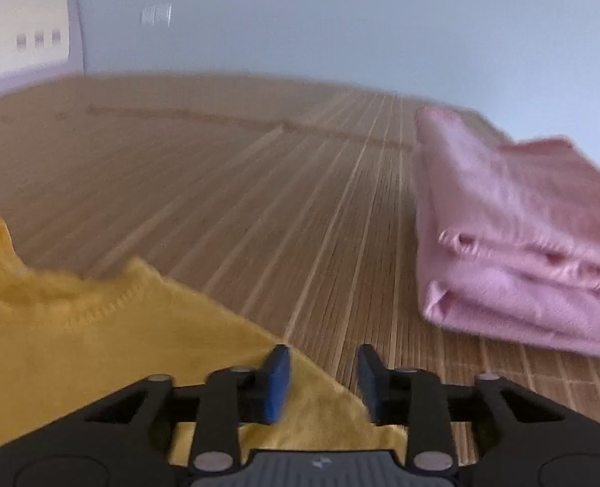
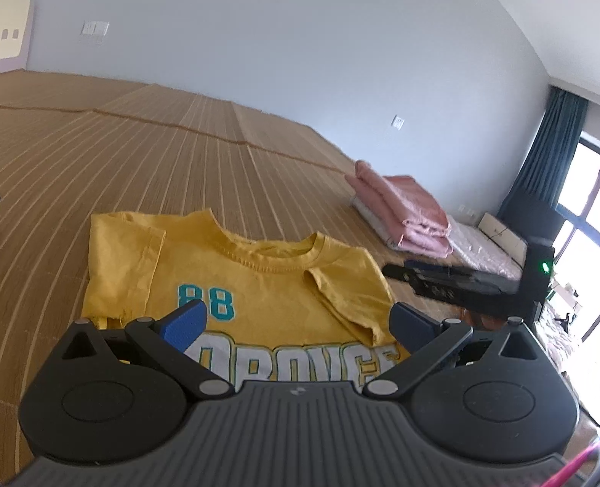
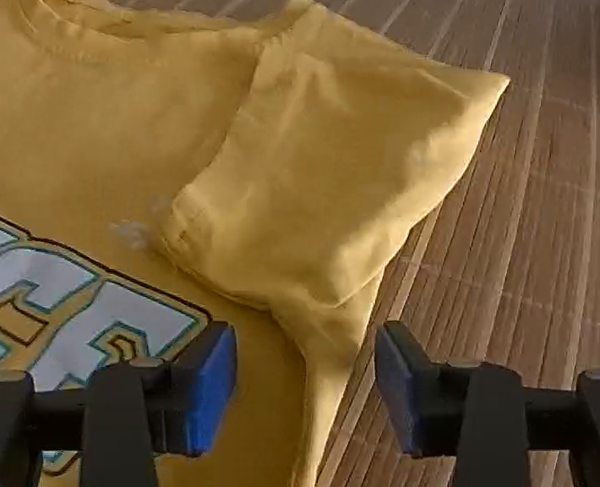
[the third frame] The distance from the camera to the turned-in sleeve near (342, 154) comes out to 22.2 centimetres.
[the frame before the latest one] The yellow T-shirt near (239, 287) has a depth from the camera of 27.0 centimetres.
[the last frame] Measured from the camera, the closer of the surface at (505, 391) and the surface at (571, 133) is the surface at (505, 391).
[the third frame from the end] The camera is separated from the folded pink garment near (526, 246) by 17.3 centimetres.
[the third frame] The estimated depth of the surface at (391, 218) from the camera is 19.3 centimetres.
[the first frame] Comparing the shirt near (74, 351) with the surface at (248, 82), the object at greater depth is the surface at (248, 82).
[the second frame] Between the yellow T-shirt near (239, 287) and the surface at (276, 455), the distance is 23.5 centimetres.
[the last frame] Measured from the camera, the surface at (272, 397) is 16.2 centimetres away.
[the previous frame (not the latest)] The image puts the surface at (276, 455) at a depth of 4.1 centimetres.
